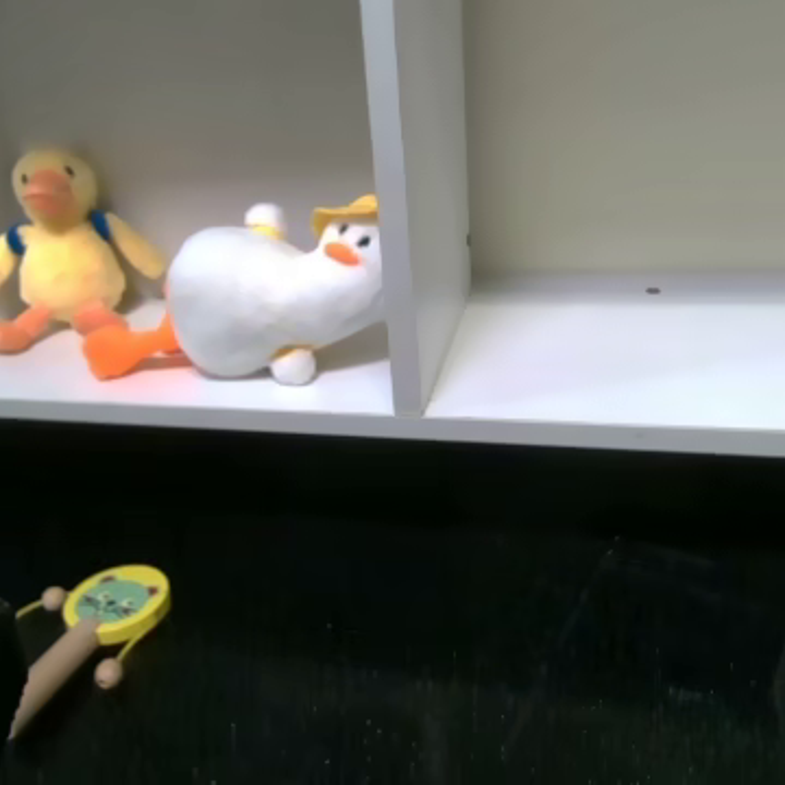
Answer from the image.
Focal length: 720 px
Of the yellow duck and the rattle, the object located closer to the end-effector's fingertips is the rattle.
The sideways direction that takes the gripper toward the white goose plush is left.
In this shot, the vertical image direction of the rattle with respect to the white goose plush is down.
